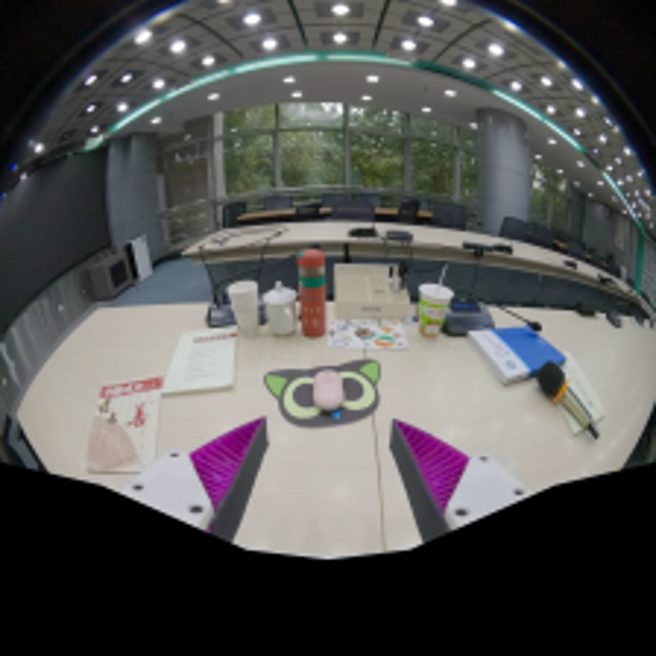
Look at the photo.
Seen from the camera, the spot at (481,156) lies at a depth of 296.3 cm.
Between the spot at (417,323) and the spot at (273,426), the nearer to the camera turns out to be the spot at (273,426).
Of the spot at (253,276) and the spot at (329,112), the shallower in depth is the spot at (253,276).
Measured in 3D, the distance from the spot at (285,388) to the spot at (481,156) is 470.5 cm.
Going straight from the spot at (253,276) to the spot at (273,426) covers 223.2 cm.
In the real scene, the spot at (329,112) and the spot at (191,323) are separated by 514.9 cm, point to point.
